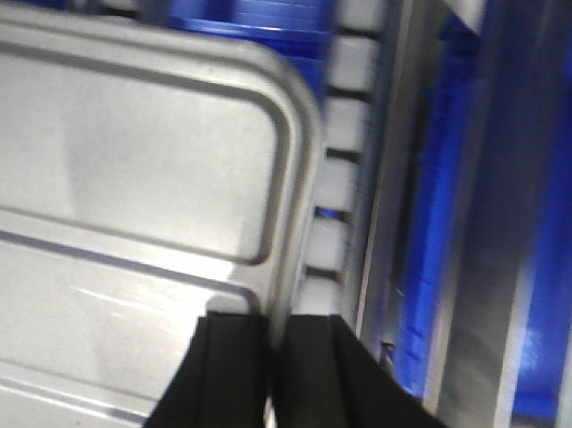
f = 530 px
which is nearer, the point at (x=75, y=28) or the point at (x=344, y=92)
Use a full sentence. From the camera's viewpoint, the closer of the point at (x=75, y=28) and the point at (x=344, y=92) is the point at (x=75, y=28).
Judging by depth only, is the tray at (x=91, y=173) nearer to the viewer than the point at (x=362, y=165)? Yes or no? yes
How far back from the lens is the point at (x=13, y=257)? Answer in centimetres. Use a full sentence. The point at (x=13, y=257) sits 13.7 cm from the camera.
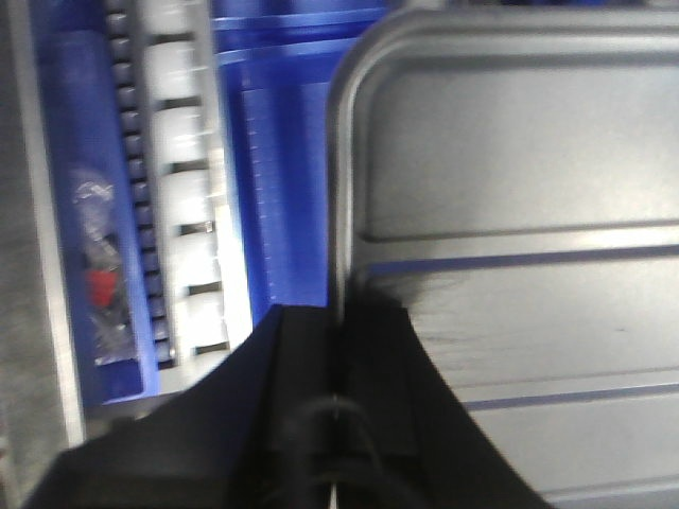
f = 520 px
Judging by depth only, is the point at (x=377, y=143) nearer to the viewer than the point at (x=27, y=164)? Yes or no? yes
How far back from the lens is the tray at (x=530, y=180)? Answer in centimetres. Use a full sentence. The tray at (x=530, y=180) sits 11.1 cm from the camera.
